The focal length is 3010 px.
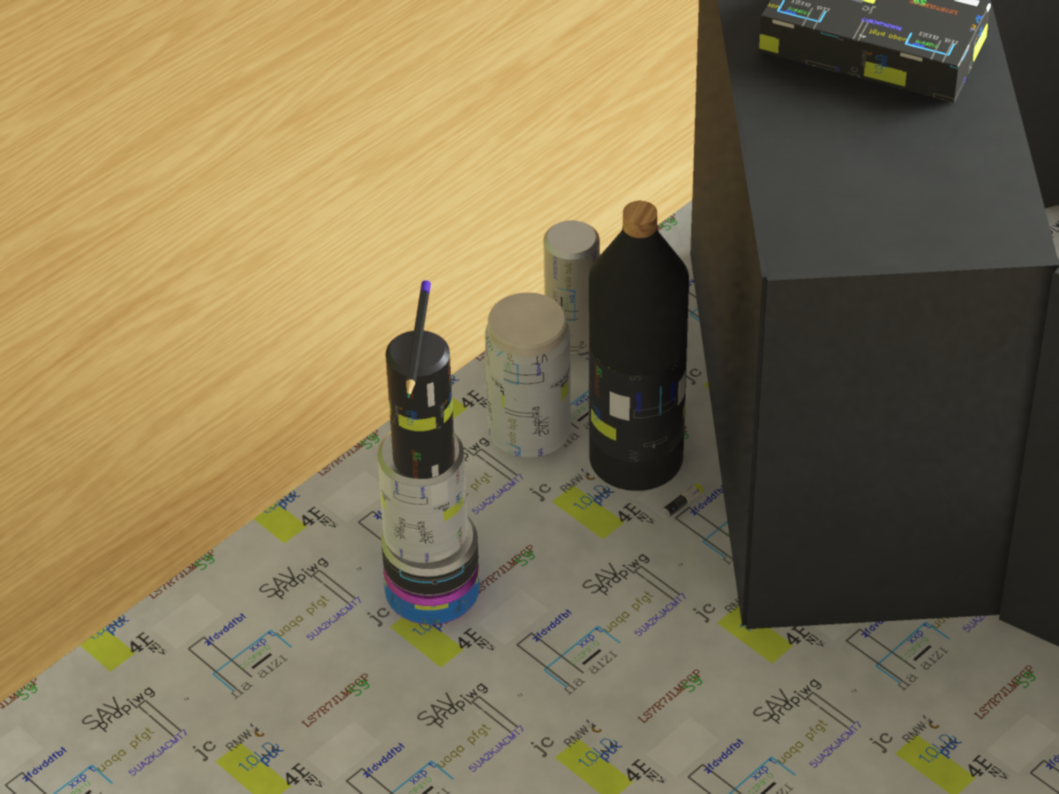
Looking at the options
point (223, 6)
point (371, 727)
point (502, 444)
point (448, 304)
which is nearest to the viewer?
point (371, 727)

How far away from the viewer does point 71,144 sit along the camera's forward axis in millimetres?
4375

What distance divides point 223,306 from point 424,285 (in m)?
1.67

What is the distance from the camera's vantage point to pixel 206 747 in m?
2.58

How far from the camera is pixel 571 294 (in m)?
2.83

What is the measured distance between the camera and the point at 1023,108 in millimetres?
2903

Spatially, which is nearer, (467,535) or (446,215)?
(467,535)

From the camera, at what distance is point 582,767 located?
2.56 meters

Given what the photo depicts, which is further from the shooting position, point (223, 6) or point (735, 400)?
point (223, 6)

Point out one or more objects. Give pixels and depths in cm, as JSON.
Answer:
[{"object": "can", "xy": [423, 408], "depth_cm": 247.8}]

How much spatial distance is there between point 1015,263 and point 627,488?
0.54m

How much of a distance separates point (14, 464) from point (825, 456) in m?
1.72

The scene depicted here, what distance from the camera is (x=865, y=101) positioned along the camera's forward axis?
2.49m

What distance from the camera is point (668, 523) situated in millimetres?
2746

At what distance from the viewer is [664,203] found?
168.12 inches

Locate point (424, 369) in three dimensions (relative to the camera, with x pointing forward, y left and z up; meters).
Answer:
(2.449, 0.085, 0.023)

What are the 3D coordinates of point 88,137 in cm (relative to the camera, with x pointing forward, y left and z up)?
(438.4, 64.2, 37.8)

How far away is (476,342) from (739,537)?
4.874 feet
